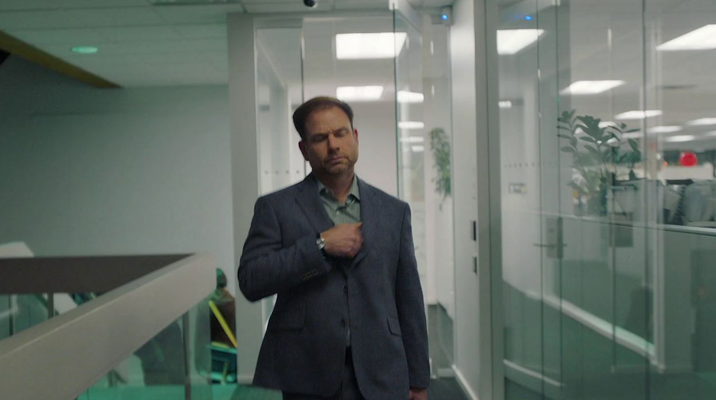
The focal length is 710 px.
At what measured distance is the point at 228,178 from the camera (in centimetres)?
997

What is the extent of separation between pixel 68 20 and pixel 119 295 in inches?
157

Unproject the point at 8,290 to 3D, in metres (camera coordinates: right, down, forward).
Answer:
(-1.92, 0.50, 3.82)

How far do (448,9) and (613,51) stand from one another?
315 cm

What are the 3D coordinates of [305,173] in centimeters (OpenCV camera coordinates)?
(-43, -21, 579)

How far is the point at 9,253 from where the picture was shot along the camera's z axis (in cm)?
537

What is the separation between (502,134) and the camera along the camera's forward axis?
13.7 ft

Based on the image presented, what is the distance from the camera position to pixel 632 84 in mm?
2218

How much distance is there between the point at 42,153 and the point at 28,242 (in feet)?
4.15

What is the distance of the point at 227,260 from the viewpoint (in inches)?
391

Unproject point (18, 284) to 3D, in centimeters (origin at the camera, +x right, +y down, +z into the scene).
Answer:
(-187, 46, 382)

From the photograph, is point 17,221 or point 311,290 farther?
point 17,221

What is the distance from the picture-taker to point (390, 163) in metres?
6.39

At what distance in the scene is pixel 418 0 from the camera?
17.3ft

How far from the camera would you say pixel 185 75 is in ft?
28.8

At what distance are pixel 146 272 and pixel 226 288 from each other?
163 inches

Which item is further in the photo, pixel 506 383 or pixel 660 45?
pixel 506 383

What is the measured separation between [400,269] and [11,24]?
483 cm

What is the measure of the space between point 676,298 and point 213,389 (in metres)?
3.99

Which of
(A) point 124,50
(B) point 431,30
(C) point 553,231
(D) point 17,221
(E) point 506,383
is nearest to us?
(C) point 553,231

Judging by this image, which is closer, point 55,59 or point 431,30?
point 431,30

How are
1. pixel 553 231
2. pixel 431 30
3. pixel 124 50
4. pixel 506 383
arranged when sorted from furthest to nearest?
pixel 124 50 > pixel 431 30 > pixel 506 383 > pixel 553 231

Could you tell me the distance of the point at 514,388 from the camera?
415cm
